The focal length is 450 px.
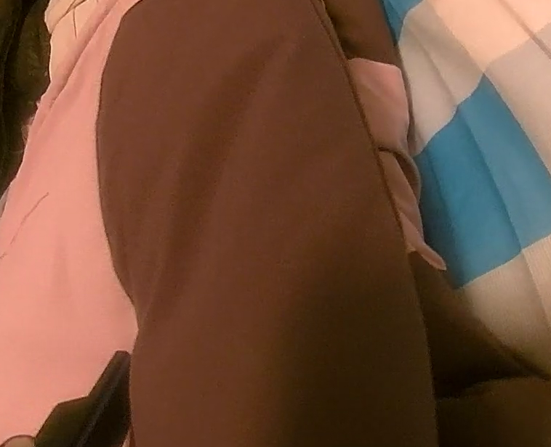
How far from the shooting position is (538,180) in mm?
100

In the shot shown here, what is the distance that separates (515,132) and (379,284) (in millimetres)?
65

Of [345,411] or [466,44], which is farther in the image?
[466,44]

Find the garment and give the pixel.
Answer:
(254, 210)

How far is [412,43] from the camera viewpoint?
14.7cm

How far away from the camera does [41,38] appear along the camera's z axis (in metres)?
0.740

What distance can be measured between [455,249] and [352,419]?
0.067 meters

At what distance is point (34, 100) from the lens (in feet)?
2.509

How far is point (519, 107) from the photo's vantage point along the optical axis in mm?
109

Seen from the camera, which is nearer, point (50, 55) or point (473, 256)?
point (473, 256)

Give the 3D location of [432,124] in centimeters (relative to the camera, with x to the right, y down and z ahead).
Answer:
(5.0, -3.2, 13.4)

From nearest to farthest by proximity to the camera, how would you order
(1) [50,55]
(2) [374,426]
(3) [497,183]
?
(2) [374,426]
(3) [497,183]
(1) [50,55]

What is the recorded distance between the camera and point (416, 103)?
14.0 cm

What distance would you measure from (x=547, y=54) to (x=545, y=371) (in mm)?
85

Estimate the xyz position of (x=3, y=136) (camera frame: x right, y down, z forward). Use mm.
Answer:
(-551, -185, 776)

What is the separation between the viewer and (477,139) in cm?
11.9

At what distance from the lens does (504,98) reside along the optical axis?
11.3 cm
